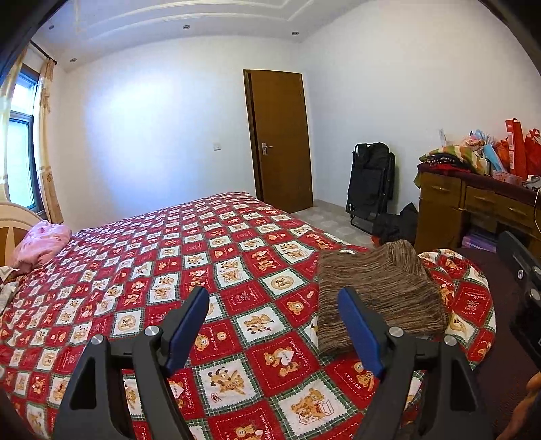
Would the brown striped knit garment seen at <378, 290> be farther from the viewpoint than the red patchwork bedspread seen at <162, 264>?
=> no
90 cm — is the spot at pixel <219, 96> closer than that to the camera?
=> no
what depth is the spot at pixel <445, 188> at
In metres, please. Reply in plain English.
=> The estimated depth of the spot at pixel <445, 188> from the camera is 0.863 m.
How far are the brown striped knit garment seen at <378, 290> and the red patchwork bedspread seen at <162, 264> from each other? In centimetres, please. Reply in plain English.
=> A straight line from the brown striped knit garment seen at <378, 290> to the red patchwork bedspread seen at <162, 264> would be 61.2 cm long.
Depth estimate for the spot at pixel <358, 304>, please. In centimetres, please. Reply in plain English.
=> The range from the camera to the spot at pixel <358, 304> is 9.7 cm.
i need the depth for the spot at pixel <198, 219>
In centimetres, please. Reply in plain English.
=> In camera coordinates, the spot at pixel <198, 219> has a depth of 102.9 cm.
